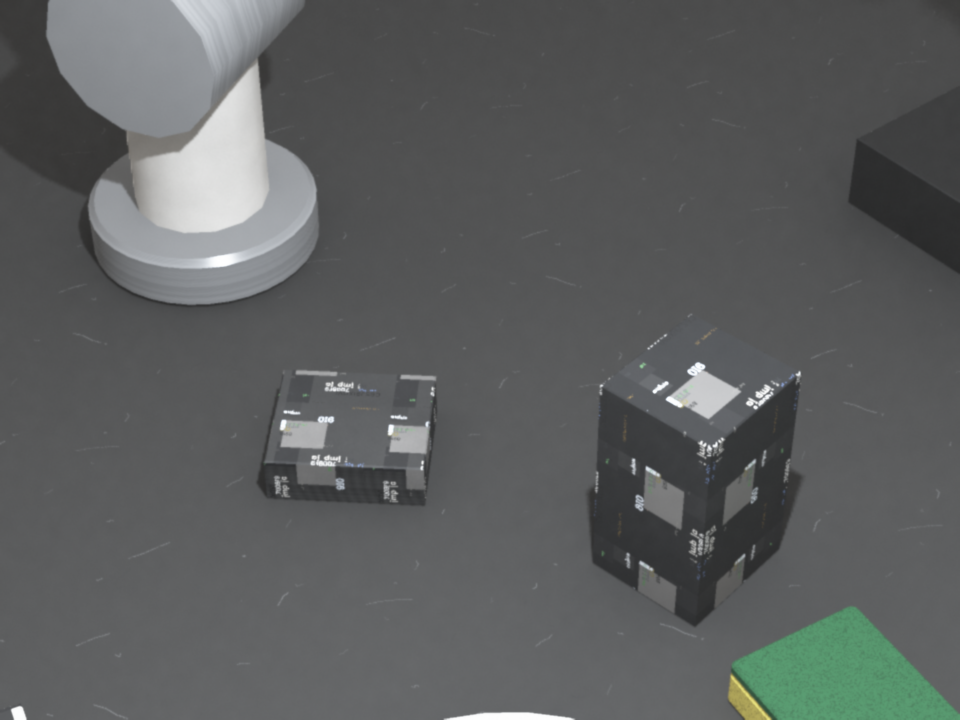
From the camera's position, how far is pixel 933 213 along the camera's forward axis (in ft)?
4.12

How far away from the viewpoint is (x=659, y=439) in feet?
3.25

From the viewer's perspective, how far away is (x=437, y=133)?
4.504ft

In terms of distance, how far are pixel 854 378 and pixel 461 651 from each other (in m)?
0.30

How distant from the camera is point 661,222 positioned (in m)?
1.30

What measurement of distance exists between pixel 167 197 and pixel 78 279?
83 mm

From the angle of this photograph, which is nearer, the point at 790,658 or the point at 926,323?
the point at 790,658

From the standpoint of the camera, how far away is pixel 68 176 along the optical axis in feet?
4.39

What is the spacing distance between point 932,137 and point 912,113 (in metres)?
0.03

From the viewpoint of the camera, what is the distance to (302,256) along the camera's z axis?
1.26m

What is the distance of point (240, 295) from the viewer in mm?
1239

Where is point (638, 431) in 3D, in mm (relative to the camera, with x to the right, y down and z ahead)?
(76, 34, 999)

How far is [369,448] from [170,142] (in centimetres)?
22.5

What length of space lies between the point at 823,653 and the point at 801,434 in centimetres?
18.3

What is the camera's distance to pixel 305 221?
1.25 meters

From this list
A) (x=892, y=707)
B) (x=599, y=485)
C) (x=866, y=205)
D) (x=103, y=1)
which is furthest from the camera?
(x=866, y=205)

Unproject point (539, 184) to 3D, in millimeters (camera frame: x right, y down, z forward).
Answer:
(38, -111, 1330)

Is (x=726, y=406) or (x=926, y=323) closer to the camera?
(x=726, y=406)

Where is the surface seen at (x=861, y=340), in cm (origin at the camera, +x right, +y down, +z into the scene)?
(22.1, -1.1, 121.4)

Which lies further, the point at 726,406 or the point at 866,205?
the point at 866,205

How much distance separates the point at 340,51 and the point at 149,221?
0.26m

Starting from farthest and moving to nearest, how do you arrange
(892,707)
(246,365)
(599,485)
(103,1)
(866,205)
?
(866,205), (246,365), (103,1), (599,485), (892,707)

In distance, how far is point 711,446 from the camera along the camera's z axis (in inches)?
38.14
